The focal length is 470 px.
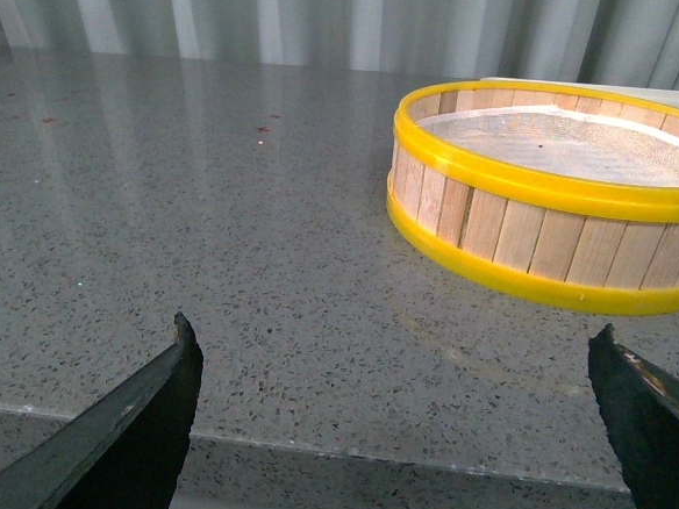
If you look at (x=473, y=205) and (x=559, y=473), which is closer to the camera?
(x=559, y=473)

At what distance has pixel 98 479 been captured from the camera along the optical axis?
6.6cm

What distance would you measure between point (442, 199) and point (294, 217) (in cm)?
10.2

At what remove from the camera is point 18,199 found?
12.34 inches

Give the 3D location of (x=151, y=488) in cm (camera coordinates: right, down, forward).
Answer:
(-3.2, 4.0, 8.0)

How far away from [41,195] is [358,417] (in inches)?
10.93

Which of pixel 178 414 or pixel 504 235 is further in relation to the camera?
pixel 504 235

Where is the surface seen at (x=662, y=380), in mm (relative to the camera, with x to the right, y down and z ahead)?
(58, 23, 81)

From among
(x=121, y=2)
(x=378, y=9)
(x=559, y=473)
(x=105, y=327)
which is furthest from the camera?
(x=121, y=2)

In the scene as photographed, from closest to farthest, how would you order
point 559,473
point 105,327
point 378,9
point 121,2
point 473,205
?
point 559,473 < point 105,327 < point 473,205 < point 378,9 < point 121,2

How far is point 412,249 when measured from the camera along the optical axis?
27.3 cm

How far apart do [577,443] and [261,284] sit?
155 millimetres

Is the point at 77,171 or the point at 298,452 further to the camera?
the point at 77,171

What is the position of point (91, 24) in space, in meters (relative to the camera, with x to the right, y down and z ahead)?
(-0.406, -0.376, 0.762)

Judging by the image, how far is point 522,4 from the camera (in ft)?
2.28

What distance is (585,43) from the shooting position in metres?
0.70

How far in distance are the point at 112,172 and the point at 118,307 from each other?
17.7cm

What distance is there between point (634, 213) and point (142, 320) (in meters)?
0.22

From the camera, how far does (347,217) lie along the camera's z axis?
0.999ft

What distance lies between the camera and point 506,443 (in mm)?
162

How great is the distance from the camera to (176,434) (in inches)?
3.43

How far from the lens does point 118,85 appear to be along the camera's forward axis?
2.016 feet

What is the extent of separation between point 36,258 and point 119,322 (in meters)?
0.08
